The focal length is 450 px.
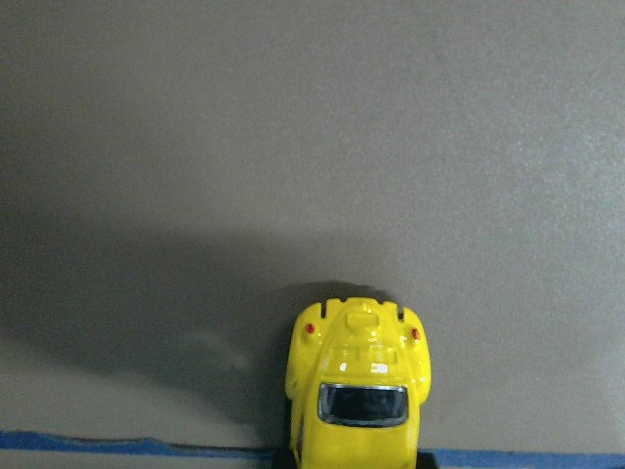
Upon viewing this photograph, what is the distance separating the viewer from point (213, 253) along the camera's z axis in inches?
5.87

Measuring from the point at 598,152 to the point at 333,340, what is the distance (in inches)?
3.87

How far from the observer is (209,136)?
13.5cm

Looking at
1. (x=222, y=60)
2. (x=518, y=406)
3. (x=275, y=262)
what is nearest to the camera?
(x=222, y=60)

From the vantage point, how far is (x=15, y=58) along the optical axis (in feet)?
0.416

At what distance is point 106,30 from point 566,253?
15.6 centimetres

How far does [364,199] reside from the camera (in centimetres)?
14.2

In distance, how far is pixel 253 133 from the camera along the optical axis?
0.442 feet

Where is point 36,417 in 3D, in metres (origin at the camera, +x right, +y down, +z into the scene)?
(-0.108, 0.072, 0.175)

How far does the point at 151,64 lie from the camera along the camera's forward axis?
0.128 m

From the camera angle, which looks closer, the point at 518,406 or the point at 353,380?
the point at 353,380

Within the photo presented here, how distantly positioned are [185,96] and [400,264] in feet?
0.280

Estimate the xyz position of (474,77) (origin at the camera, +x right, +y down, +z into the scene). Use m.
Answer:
(0.046, -0.044, 0.129)

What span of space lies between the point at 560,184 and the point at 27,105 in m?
0.162

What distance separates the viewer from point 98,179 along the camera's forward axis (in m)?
0.140

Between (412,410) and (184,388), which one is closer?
(412,410)

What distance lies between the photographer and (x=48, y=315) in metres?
0.158

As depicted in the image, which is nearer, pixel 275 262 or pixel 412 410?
pixel 412 410

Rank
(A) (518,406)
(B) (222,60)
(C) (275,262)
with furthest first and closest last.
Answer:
(A) (518,406) → (C) (275,262) → (B) (222,60)

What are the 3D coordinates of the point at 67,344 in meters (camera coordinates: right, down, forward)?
(-0.088, 0.040, 0.162)

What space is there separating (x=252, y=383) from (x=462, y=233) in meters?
0.093

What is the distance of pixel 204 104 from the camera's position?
13.2 cm

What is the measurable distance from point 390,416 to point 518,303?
0.063m
